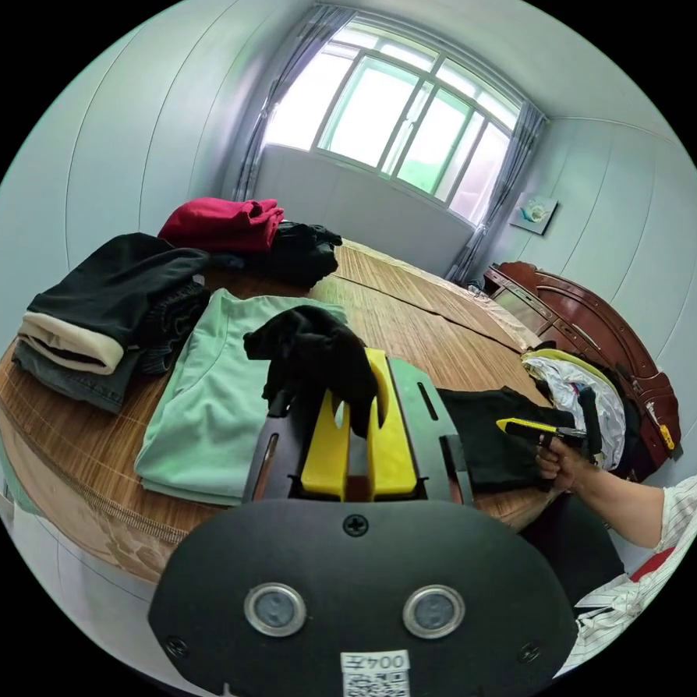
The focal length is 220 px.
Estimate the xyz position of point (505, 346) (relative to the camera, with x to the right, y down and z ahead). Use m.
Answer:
(1.139, -0.021, 1.351)

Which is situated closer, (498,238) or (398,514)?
(398,514)

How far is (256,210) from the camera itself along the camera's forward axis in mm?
629

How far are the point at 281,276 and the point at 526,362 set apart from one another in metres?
1.558

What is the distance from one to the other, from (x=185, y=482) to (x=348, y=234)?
3.184m

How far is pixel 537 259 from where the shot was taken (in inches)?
83.62

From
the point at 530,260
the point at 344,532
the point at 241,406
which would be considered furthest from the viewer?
the point at 530,260

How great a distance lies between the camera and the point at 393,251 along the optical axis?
3025mm

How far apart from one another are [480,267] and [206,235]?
3807 mm

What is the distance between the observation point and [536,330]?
1926 mm

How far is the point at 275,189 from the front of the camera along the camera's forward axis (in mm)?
2404

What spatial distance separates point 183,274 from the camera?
364 mm

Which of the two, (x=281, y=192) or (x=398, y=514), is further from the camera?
(x=281, y=192)

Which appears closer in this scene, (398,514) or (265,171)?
(398,514)

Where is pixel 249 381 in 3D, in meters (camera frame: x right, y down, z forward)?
(-0.184, 0.061, 0.384)

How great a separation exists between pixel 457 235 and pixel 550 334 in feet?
6.681

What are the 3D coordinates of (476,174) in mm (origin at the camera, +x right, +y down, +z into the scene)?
(1945, -2707, 2394)

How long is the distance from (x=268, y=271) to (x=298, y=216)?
8.158ft

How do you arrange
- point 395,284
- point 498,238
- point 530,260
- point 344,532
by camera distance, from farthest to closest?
point 498,238 → point 530,260 → point 395,284 → point 344,532

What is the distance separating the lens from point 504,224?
2653 mm

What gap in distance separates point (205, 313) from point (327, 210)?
9.367 ft

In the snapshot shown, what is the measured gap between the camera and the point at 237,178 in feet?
7.268

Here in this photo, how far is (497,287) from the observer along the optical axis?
2506 millimetres
